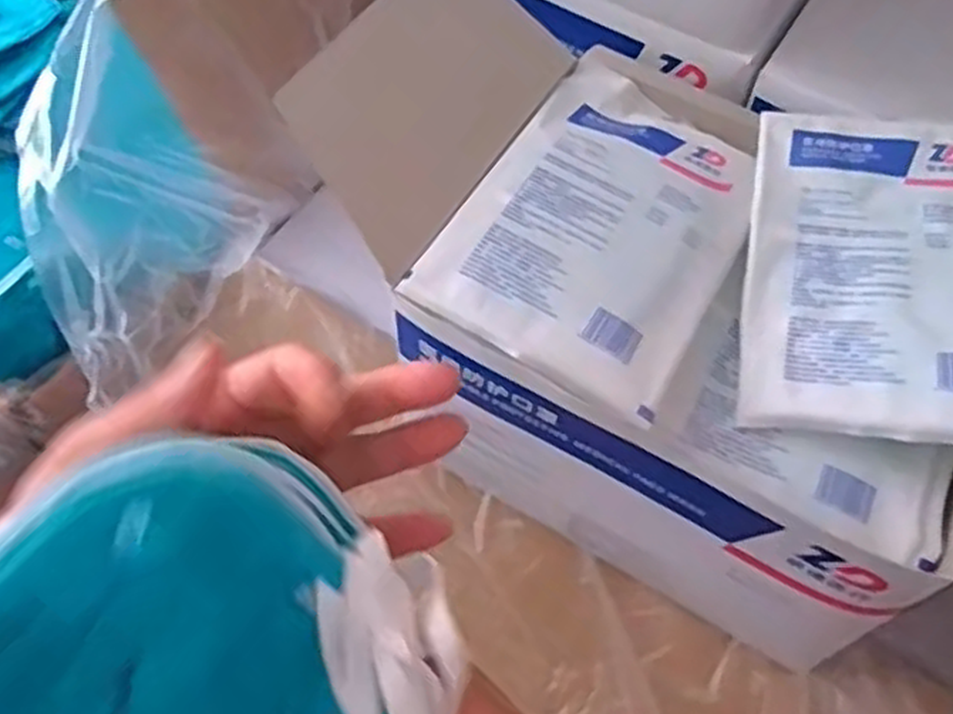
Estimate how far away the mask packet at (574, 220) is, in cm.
41.7
